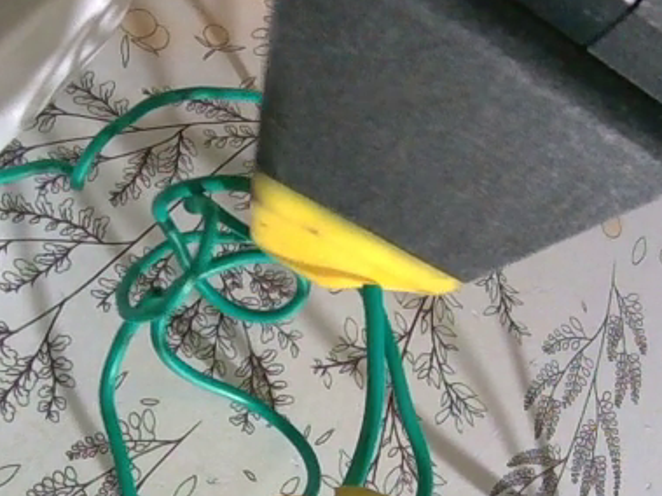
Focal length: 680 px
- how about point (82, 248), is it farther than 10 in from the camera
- nope
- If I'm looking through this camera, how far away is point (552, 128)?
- It's about 67 mm away.
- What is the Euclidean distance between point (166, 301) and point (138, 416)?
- Roughly 26 mm.
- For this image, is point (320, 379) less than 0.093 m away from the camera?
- nope
